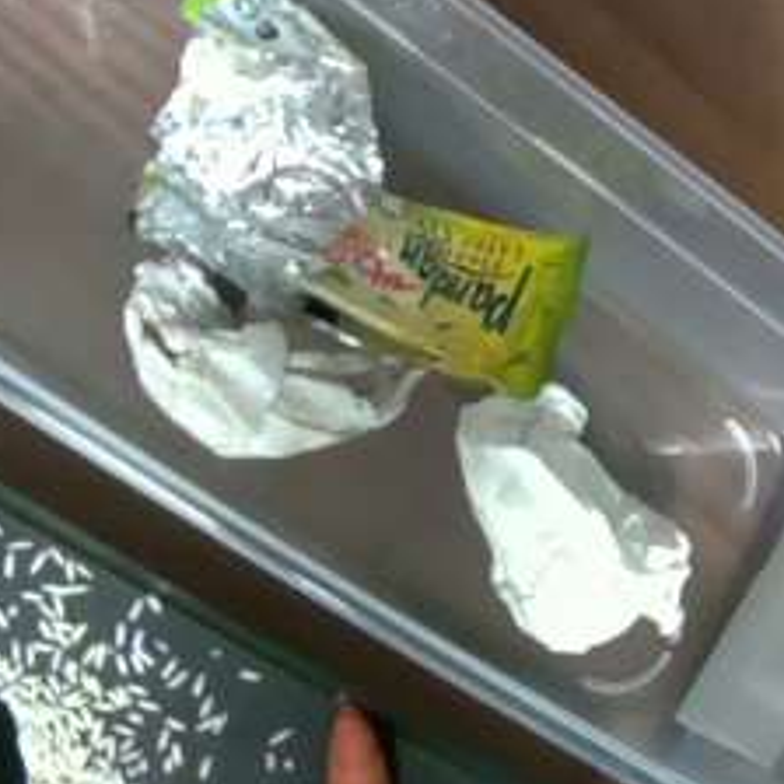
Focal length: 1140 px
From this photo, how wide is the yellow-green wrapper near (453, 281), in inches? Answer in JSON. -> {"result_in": 2.7}
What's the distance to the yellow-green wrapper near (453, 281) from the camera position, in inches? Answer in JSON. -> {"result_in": 12.7}
